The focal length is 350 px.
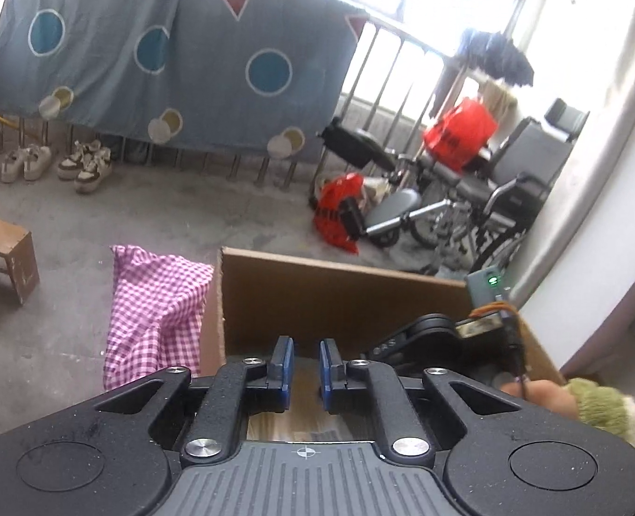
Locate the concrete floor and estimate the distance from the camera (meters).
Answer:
(119, 213), 1.163 meters

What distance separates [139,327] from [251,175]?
1.496m

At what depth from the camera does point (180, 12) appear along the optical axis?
1.084 m

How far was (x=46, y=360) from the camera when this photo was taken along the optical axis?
2.052 feet

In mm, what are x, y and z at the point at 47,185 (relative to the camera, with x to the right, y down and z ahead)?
(-1112, -305, 1115)

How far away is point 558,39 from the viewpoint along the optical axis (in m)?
1.298

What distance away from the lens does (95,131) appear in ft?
4.207

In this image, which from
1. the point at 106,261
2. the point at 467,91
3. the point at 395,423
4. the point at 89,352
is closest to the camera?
the point at 395,423

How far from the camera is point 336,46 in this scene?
52.89 inches

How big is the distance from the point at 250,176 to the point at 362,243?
646 millimetres

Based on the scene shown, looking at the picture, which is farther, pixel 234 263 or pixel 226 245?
pixel 226 245

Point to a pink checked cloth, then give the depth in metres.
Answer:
[151,311], 0.312 metres

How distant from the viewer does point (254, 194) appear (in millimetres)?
1625

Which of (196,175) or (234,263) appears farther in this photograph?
(196,175)

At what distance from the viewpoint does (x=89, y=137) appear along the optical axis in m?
1.294

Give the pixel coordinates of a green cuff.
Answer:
[601, 404]

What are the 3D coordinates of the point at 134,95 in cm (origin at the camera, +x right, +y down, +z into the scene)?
(-77.6, -70.0, 123.7)

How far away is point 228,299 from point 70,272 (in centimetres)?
85.8

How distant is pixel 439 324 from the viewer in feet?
0.720

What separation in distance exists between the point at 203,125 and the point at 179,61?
1.052ft
